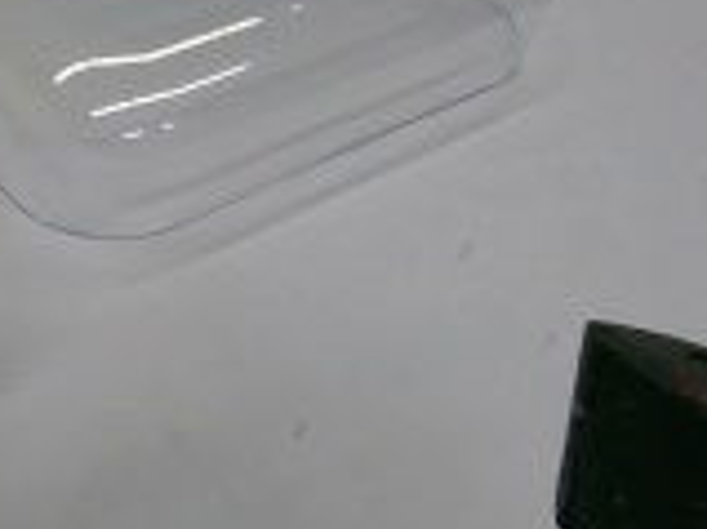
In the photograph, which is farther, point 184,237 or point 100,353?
point 184,237

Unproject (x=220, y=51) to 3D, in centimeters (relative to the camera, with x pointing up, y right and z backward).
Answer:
(4.5, -2.9, -20.7)

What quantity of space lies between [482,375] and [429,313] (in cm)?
1.4

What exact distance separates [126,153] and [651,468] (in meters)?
0.119

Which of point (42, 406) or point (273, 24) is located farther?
point (273, 24)

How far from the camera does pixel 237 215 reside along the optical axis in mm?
177

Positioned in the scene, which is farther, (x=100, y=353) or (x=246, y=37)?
(x=246, y=37)

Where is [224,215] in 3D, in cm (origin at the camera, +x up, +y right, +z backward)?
(0.9, -2.4, -17.6)

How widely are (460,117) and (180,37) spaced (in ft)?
0.200

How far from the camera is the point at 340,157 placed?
195 mm

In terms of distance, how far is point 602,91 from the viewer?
0.232 meters

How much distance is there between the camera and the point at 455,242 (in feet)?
0.616

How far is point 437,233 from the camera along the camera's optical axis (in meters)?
0.188

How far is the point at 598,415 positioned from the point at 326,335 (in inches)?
2.93

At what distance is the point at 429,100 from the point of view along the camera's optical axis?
0.214 metres

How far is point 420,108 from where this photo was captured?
211 millimetres

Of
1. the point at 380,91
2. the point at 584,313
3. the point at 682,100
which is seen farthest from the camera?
the point at 682,100

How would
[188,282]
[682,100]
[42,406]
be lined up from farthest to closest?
1. [682,100]
2. [188,282]
3. [42,406]

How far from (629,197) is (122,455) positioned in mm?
119

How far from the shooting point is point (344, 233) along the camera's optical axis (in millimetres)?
182

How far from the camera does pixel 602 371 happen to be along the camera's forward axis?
0.312 ft

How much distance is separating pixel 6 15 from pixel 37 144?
0.131 ft

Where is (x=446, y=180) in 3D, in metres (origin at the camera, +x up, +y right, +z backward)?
(0.016, 0.017, -0.199)
